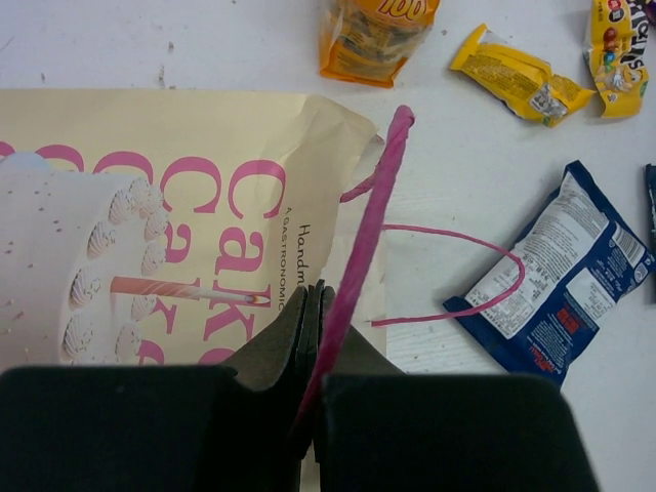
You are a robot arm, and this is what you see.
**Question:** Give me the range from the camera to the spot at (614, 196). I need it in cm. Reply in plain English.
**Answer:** From the lens, the spot at (614, 196) is about 40.4 centimetres away.

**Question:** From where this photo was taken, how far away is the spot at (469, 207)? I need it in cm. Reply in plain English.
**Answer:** The range from the camera to the spot at (469, 207) is 38.0 centimetres.

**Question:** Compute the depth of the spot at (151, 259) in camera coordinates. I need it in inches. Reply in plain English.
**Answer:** From the lens, the spot at (151, 259) is about 12.2 inches away.

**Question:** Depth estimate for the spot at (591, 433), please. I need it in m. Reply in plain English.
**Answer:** The z-distance from the camera to the spot at (591, 433) is 0.388 metres.

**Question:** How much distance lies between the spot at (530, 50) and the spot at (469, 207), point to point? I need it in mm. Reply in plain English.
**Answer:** The Euclidean distance from the spot at (530, 50) to the spot at (469, 207) measures 175 millimetres.

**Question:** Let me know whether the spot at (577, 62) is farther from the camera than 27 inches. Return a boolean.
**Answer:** false

